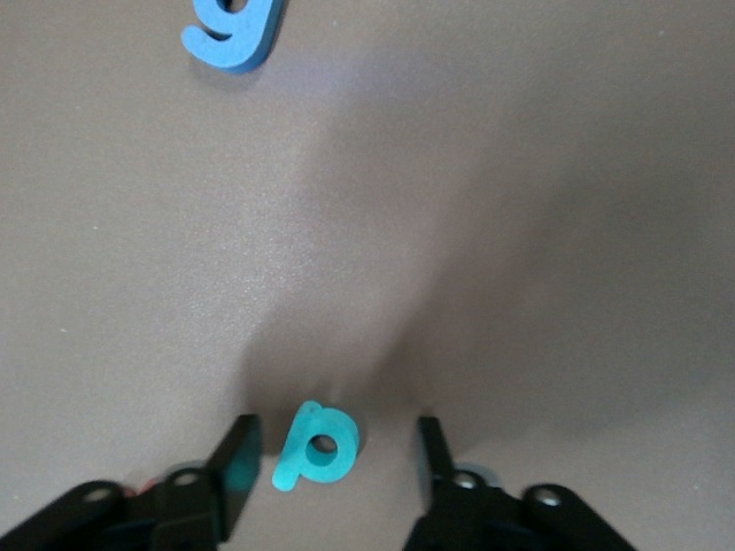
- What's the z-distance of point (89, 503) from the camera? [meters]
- Its depth is about 0.102 meters.
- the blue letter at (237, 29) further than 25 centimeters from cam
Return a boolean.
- false
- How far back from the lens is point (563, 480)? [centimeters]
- It's roughly 15.4 centimeters from the lens.
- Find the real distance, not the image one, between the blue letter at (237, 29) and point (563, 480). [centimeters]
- 18.1 centimeters or so.
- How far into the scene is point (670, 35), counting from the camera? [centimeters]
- Depth: 12.8 centimeters.
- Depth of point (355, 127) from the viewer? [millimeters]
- It's roughly 140 millimeters from the lens.
